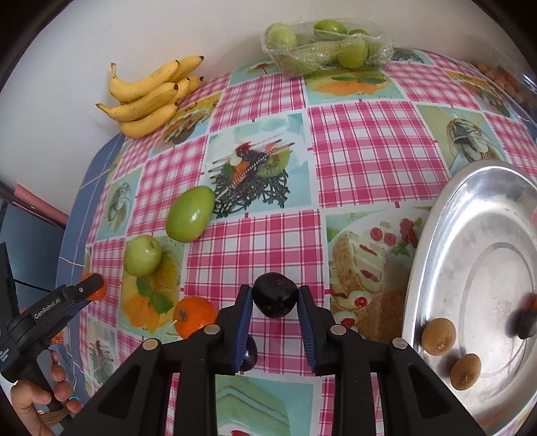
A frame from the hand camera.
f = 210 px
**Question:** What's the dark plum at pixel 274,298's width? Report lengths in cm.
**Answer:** The span of the dark plum at pixel 274,298 from edge to edge is 2.8 cm.

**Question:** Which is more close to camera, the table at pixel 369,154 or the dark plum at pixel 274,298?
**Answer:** Between the table at pixel 369,154 and the dark plum at pixel 274,298, the one more in the foreground is the dark plum.

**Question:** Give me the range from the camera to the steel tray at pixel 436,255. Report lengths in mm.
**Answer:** The z-distance from the camera to the steel tray at pixel 436,255 is 106 mm.

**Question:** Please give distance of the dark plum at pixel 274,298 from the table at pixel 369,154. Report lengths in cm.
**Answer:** The distance separating the dark plum at pixel 274,298 and the table at pixel 369,154 is roughly 14.2 cm.

